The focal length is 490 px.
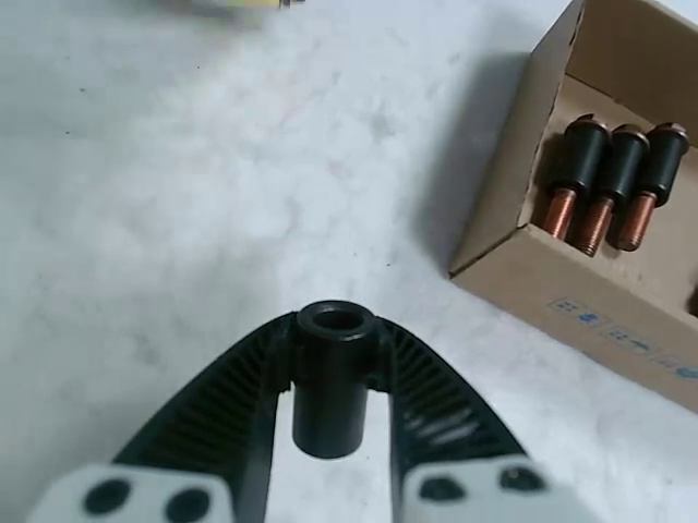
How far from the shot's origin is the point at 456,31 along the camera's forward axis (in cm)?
24.5

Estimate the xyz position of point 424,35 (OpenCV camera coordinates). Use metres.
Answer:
(0.031, -0.110, 0.238)

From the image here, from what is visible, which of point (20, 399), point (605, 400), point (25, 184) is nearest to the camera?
point (20, 399)

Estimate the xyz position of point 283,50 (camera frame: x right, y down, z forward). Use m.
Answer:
(-0.034, -0.092, 0.215)

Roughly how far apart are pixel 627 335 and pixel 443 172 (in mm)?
95

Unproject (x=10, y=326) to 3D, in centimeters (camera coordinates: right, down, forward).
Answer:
(-10.8, 2.0, 15.2)

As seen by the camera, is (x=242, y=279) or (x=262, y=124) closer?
(x=242, y=279)

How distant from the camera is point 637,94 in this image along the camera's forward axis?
242 mm

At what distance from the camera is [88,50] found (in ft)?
0.635

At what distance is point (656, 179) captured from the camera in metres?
0.212

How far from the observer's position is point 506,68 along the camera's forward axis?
0.798ft

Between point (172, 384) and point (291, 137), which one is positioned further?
point (291, 137)

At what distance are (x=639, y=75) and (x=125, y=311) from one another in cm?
24.5

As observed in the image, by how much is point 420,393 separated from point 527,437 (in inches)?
3.84

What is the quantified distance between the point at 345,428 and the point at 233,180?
0.106m

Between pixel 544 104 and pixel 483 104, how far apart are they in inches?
1.92

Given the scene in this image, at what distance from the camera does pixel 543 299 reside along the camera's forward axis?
17.6 cm

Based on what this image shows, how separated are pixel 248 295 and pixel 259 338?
0.180 feet

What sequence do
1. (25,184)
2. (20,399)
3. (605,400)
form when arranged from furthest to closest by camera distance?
(605,400) > (25,184) > (20,399)

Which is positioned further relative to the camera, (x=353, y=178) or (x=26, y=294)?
(x=353, y=178)

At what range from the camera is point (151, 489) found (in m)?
0.074

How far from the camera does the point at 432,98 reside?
0.225 m

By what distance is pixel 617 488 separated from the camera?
179mm
